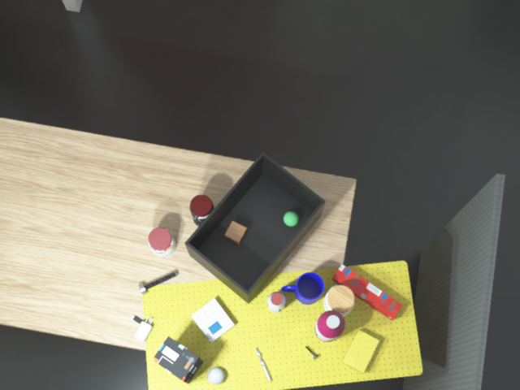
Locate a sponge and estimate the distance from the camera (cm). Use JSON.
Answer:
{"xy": [361, 351], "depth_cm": 217.8}

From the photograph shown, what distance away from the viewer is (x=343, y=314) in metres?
2.17

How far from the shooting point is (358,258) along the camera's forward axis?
3051 millimetres

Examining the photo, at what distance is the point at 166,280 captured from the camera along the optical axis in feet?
7.33

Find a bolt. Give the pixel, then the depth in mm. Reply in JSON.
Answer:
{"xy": [153, 284], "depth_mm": 2226}

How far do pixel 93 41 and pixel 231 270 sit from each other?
137.8 centimetres

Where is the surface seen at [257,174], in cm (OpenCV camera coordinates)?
(-0.5, -5.4, 226.6)

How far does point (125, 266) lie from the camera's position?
2.26m

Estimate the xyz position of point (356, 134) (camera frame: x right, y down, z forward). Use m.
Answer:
(0.352, -0.221, 3.165)

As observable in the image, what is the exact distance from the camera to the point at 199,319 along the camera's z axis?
2195 millimetres

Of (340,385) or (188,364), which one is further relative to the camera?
(340,385)

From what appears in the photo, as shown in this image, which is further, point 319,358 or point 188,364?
point 319,358

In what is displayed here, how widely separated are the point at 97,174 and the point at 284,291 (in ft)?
1.95

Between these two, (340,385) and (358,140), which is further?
(358,140)

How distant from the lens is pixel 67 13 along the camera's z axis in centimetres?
328.1

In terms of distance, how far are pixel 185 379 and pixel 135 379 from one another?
957mm

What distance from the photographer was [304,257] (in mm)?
2266

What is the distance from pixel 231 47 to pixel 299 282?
129.2cm

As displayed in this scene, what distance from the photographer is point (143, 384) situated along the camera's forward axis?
9.647 ft
